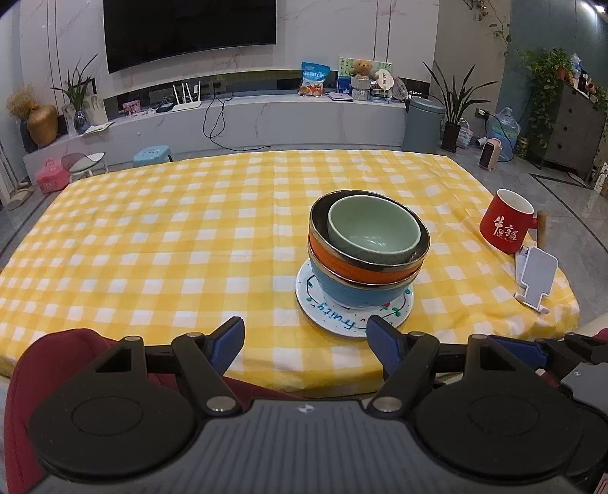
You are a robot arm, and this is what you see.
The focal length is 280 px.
Can you measure the spot at pixel [367, 114] to the spot at pixel [129, 70] in m? -> 1.78 m
depth from camera for the spot at pixel [367, 114]
(Unit: m) -> 1.72 m
what's the real distance the spot at pixel [323, 136] to the spot at pixel [509, 120]
(Unit: m) -> 1.63 m
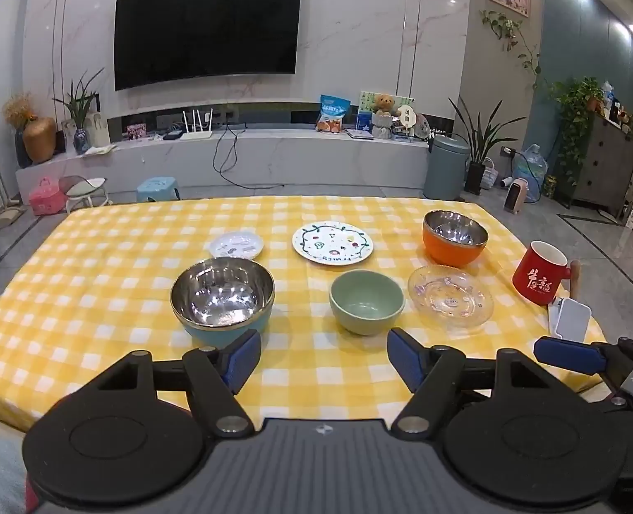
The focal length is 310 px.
Can you measure the spot at pixel [101, 170] to the spot at pixel [374, 82] in m? -> 1.94 m
depth from camera for the spot at pixel [374, 82]
(Unit: m) -> 1.82 m
what's the real distance the spot at pixel [240, 158] to the spot at pixel [106, 317]
(Unit: m) -> 1.57 m
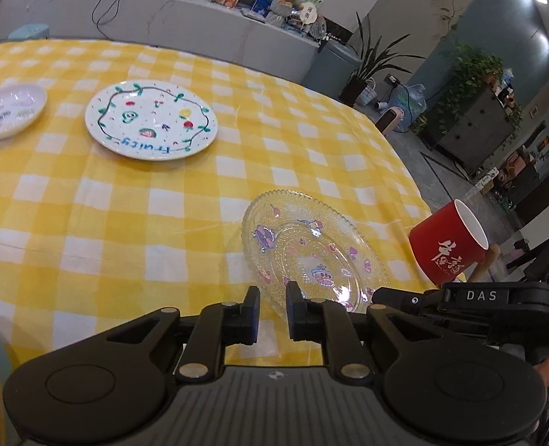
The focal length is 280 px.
Can you measure the spot at pixel [175, 16] to the spot at pixel [90, 119] in m? -> 1.42 m
depth from camera for the spot at pixel [65, 211]
(Unit: m) -> 0.17 m
what's the real distance the spot at pixel [387, 42] to the spot at pixel [234, 28]
(Unit: m) -> 1.20 m
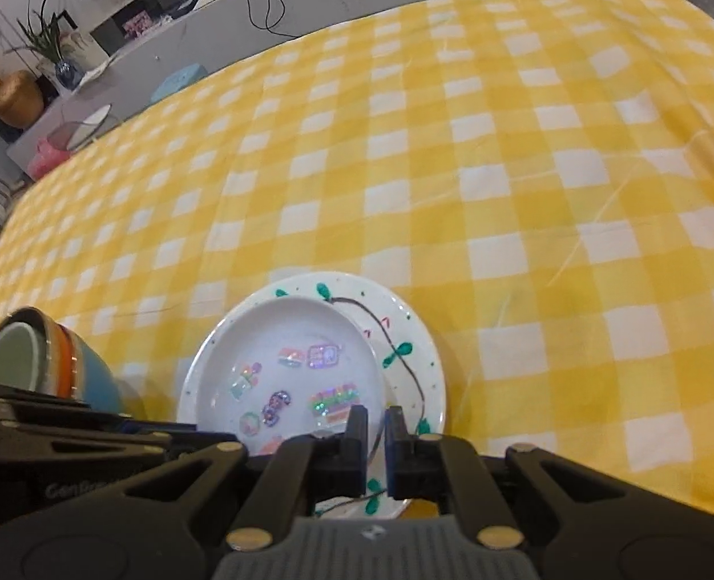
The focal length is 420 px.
Can you measure the spot at pixel [604, 285] to the spot at pixel [576, 75] in m? -> 0.20 m
depth from camera for the spot at pixel [73, 65]
(Unit: m) -> 1.64 m
what's the real distance the spot at pixel [140, 274] to the spot at pixel [332, 125]
(Unit: m) -> 0.21 m
